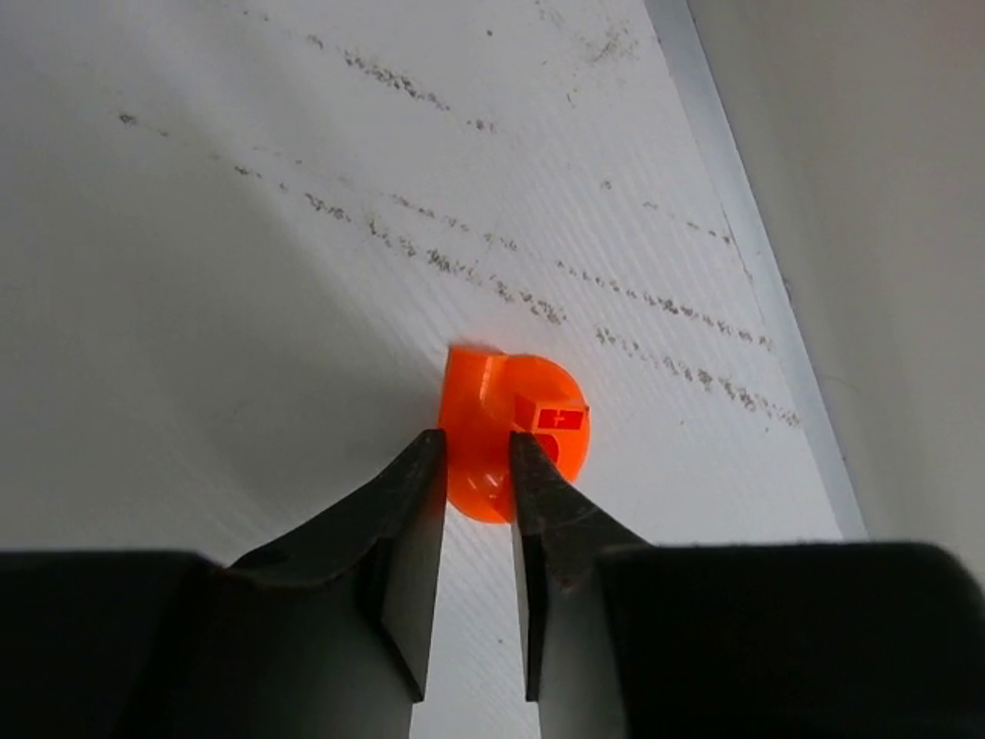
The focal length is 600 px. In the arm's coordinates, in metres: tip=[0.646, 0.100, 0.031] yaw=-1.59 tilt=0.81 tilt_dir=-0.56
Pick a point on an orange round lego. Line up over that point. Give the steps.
Orange round lego: at (524, 419)
Spot straight below the gripper: (472, 443)
Gap right in the image ≈ 0.013 m
Gap up in the image ≈ 0.005 m
Image right, in the arm's axes = (cos(yaw), sin(yaw)) = (cos(-1.59), sin(-1.59)) = (-0.019, -1.000)
Image up, in the arm's axes = (-sin(yaw), cos(yaw)) = (1.000, -0.019)
Move = gap right × image right + gap up × image up = 0.013 × (-0.019, -1.000) + 0.005 × (1.000, -0.019) = (0.005, -0.013) m
New position = tip + move = (0.646, 0.100) + (0.005, -0.013) = (0.651, 0.087) m
Distance to move = √(0.005² + (-0.013)²) = 0.014 m
Already lined up (within 0.02 m)? 0.014 < 0.02, so yes
